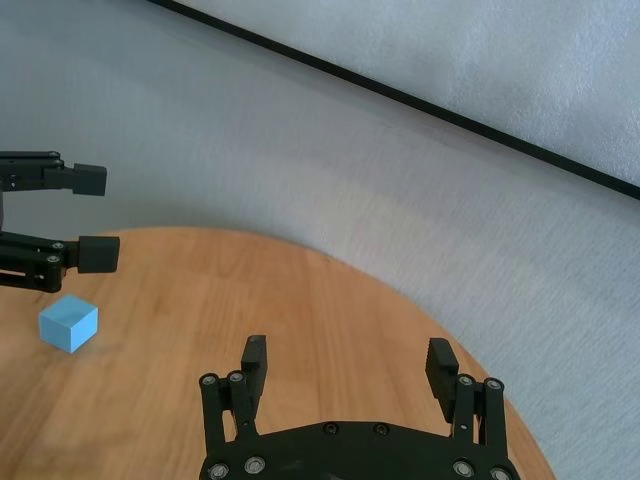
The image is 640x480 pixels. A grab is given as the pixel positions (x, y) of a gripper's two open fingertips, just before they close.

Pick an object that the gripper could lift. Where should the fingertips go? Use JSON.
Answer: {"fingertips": [[21, 358], [107, 307]]}

